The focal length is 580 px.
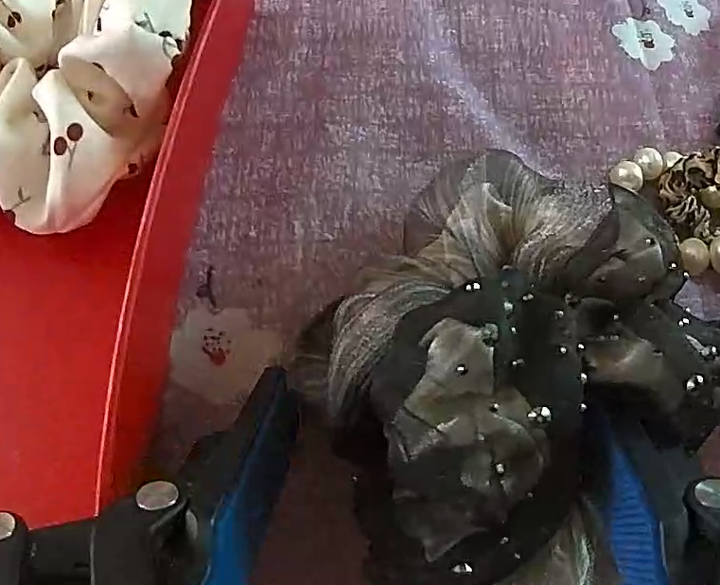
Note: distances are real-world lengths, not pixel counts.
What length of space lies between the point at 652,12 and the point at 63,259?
0.21 meters

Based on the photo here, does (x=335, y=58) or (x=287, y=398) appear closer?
(x=287, y=398)

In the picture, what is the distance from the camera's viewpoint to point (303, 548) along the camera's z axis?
12.4 centimetres

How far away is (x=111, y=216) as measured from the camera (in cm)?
13.5

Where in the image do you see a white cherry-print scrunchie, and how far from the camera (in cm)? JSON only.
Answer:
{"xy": [35, 88], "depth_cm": 11.0}

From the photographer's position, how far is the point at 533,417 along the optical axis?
9.2cm

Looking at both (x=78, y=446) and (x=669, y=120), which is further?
(x=669, y=120)

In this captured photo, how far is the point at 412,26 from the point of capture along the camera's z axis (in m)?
0.16

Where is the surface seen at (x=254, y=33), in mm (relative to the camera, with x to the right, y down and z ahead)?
(-33, -74, 156)

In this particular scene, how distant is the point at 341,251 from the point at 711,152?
106mm

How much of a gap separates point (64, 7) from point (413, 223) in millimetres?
107

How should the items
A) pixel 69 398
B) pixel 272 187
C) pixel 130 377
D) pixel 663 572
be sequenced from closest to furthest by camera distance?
1. pixel 663 572
2. pixel 130 377
3. pixel 69 398
4. pixel 272 187

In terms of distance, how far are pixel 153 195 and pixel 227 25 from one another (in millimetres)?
53

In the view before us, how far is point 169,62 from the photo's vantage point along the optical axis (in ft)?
0.37

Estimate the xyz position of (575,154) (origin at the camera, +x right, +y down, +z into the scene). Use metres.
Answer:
(0.062, -0.039, 0.157)

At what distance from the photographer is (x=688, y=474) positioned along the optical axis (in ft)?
0.25

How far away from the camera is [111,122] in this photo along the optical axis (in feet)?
0.38

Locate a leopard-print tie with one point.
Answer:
(712,181)

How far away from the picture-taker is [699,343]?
97 millimetres
